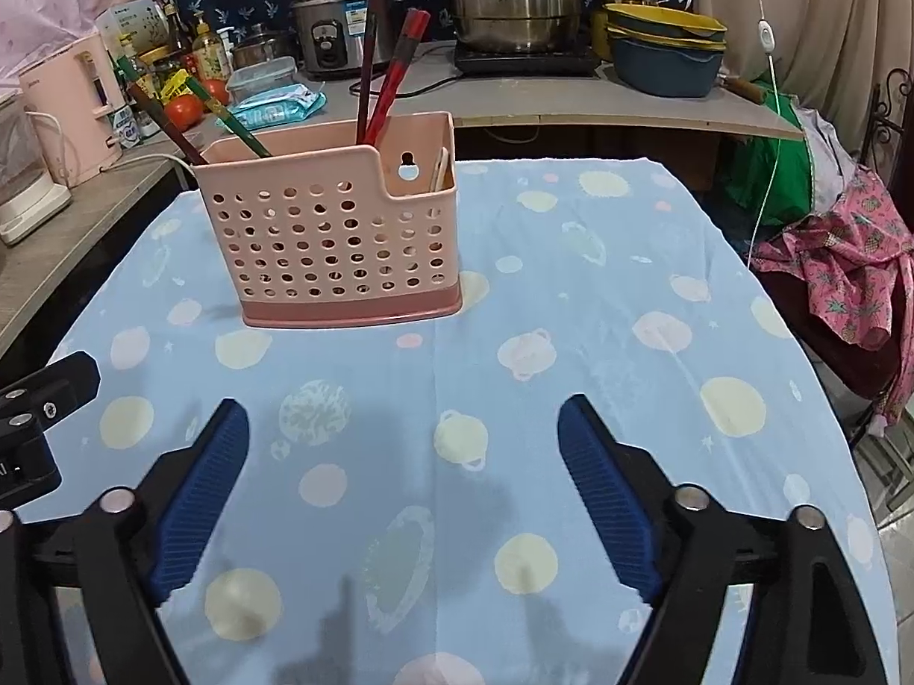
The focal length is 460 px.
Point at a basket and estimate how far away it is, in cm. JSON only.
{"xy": [332, 232], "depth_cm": 31.9}
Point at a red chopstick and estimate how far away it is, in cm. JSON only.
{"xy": [415, 20], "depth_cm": 27.6}
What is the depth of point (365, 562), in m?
0.219
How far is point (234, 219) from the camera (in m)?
0.317
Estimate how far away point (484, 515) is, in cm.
23.3
